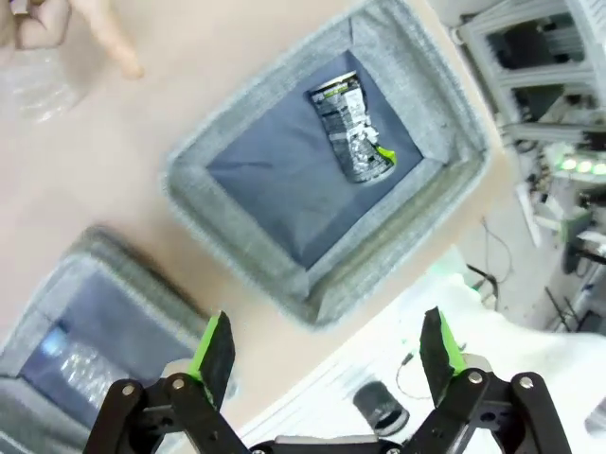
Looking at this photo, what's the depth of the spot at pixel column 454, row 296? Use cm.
approx. 55.6 centimeters

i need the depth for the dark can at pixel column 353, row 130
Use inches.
approx. 12.6 inches

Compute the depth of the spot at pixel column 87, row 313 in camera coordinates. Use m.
approx. 0.317 meters

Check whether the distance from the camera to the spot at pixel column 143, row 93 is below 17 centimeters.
no

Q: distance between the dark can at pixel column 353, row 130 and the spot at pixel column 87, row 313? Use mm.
approx. 343 millimeters

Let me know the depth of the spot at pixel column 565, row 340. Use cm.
approx. 35.4 centimeters

